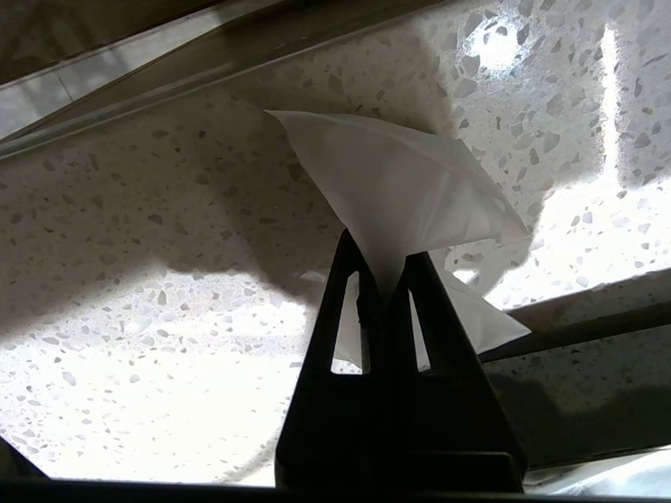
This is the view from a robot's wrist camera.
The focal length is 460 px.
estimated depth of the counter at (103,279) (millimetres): 142
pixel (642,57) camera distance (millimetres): 112
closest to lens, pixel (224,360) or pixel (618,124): pixel (618,124)
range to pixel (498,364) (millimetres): 159
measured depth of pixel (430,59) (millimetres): 111
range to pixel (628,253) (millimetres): 143
